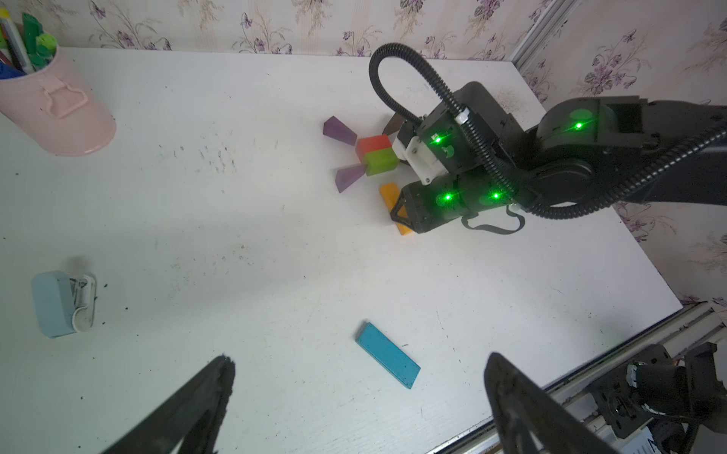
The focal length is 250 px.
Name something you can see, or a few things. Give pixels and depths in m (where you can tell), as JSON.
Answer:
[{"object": "brown wedge", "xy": [392, 124]}, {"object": "green block", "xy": [380, 160], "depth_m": 0.455}]

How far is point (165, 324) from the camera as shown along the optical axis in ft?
1.015

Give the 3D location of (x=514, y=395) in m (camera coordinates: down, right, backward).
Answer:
(0.049, 0.047, -0.077)

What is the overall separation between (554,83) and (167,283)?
1.039m

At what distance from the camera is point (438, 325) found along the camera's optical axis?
389 millimetres

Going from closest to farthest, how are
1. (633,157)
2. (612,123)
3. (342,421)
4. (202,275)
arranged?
1. (633,157)
2. (612,123)
3. (342,421)
4. (202,275)

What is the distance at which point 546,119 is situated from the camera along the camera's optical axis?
0.758 ft

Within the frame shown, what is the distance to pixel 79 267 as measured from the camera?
12.27 inches

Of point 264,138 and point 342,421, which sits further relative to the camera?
point 264,138

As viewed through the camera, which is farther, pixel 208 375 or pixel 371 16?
pixel 371 16

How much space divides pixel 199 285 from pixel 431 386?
33.7 centimetres

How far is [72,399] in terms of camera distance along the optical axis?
0.870 feet

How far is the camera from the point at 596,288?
0.492 m

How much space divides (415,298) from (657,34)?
77.0 centimetres

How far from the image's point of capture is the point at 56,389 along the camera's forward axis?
0.265 metres

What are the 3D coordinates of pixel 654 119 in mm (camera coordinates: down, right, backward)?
(-73, 223, -193)

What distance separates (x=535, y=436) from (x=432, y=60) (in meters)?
0.782

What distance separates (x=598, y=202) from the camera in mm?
196
